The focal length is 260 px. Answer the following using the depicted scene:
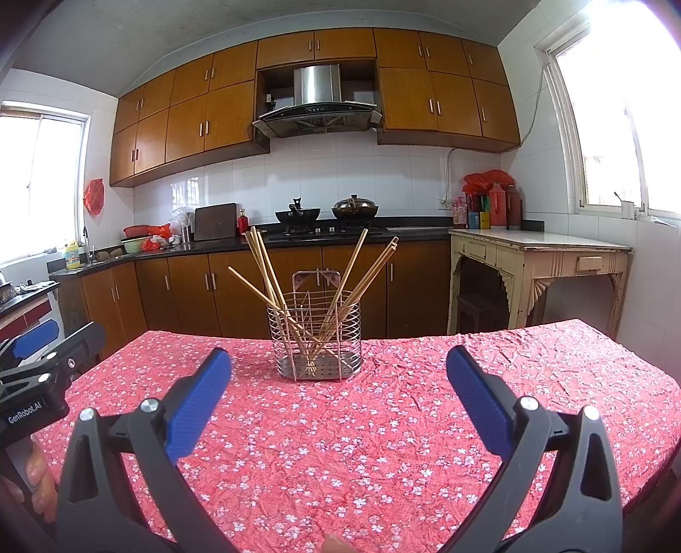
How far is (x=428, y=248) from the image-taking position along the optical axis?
1453 mm

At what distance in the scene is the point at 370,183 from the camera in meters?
1.905

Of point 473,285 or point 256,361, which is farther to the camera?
point 473,285

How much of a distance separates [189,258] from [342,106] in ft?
4.547

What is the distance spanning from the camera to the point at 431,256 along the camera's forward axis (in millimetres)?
1462

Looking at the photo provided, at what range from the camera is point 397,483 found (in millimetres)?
199

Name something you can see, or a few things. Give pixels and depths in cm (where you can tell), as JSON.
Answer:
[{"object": "wire utensil holder", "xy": [315, 337]}, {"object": "old cream side table", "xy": [541, 251], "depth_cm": 66.1}, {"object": "red flowered cloth", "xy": [383, 425], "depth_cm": 29.0}, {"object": "stove", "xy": [325, 232]}]

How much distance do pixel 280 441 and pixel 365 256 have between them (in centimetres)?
127.4

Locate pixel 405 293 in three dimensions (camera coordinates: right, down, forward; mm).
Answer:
(389, 92, 1521)

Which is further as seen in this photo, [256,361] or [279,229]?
[279,229]

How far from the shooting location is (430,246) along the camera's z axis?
4.758 ft

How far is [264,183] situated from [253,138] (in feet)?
1.455

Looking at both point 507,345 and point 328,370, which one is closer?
point 328,370

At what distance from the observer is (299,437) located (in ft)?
0.901

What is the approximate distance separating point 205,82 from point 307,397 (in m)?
2.229

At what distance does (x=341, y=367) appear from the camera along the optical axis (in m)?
0.407

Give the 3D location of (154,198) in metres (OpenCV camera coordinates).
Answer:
(-1.797, -0.765, 1.986)

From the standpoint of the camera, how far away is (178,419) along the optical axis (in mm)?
62
